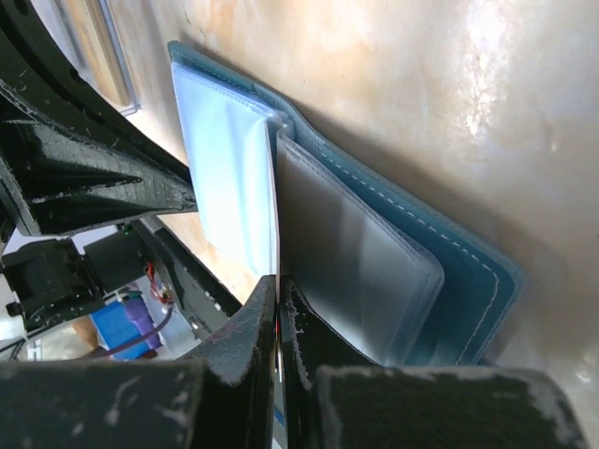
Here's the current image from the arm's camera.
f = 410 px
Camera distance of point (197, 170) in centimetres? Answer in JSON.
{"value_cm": 18.3}
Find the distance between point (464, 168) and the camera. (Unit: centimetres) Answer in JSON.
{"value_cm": 8.7}
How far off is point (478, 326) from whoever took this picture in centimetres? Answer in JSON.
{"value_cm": 9.8}
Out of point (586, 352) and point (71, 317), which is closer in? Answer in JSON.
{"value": "point (586, 352)"}
